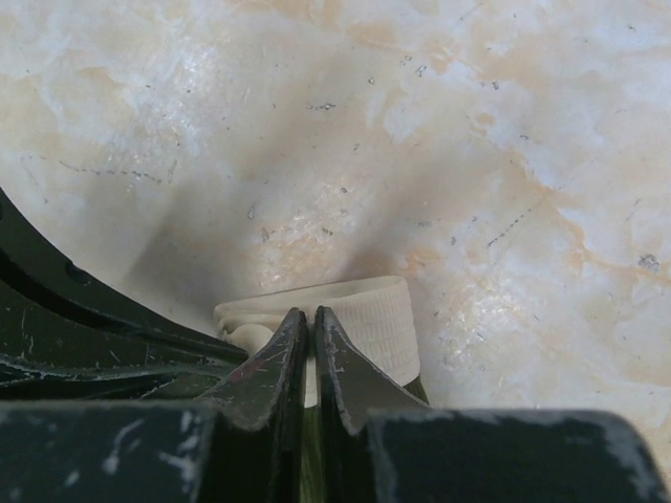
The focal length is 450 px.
Depth estimate for pixel (x=23, y=86), please. Roughly is fine. Tell me briefly.
Answer:
Its depth is about 195 mm.
Pixel (x=250, y=290) — depth? Roughly is fine. Tell me briefly.
Answer:
Depth: 196 mm.
Camera-to-pixel (x=374, y=62) range? Roughly is fine. Tell me briefly.
Answer:
Maybe 176 mm.
What's the distance to pixel (x=27, y=84) from the camera position? Roughly is fine. Tell me briefly.
Answer:
Around 195 mm.
is pixel (x=618, y=394) closer than 400 mm to the camera
(yes/no)
Answer:
Yes
